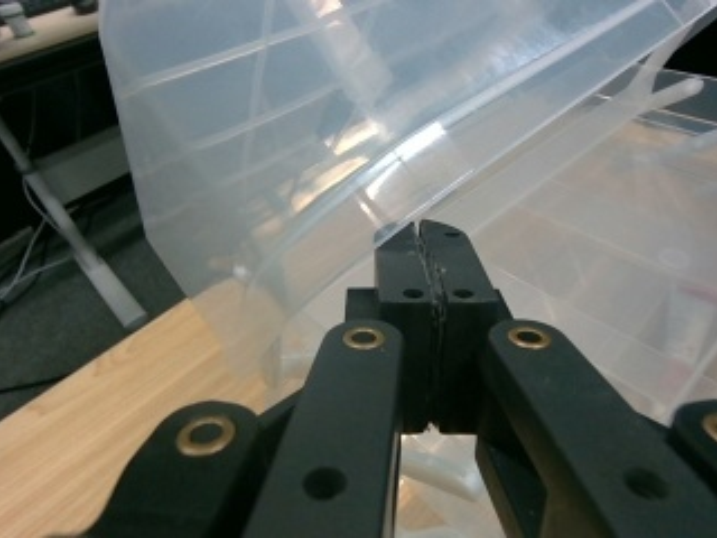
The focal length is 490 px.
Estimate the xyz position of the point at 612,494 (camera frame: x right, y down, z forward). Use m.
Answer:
(0.026, 0.023, 0.048)

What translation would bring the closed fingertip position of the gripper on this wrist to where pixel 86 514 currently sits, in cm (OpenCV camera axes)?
(-18.8, 15.4, 20.4)

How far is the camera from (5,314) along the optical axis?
1529 millimetres

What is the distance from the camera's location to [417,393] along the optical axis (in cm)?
9.0

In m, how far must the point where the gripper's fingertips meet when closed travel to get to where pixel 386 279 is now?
0.02

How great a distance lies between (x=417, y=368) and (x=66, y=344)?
1560 millimetres

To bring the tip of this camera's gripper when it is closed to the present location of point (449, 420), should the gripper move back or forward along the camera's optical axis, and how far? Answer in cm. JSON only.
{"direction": "back", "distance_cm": 2.0}

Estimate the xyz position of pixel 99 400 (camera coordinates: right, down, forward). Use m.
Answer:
(-0.199, 0.101, 0.382)

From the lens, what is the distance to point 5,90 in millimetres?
873

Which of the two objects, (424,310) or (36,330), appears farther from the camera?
(36,330)

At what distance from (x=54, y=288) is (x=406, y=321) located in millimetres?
1787

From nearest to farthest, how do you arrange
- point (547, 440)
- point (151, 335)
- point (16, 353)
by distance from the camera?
point (547, 440) → point (151, 335) → point (16, 353)

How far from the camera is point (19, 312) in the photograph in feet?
5.01

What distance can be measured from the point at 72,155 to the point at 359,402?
1663mm

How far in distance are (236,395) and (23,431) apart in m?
0.16

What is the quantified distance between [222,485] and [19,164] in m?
1.59

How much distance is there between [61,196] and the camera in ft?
4.84

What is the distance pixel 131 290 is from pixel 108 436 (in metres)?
1.29

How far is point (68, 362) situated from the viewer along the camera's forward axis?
4.418ft

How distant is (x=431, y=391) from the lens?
91 mm

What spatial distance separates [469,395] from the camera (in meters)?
0.09

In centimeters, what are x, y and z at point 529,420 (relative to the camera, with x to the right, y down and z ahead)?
(2.3, 2.0, 6.3)

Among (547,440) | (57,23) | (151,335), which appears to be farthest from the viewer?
(57,23)

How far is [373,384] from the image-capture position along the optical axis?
0.221 feet

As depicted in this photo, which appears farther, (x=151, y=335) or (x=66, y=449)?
(x=151, y=335)

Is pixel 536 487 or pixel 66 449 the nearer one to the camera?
pixel 536 487

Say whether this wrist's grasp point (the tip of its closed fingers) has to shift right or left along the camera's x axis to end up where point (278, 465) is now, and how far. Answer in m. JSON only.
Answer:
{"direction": "left", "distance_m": 0.024}
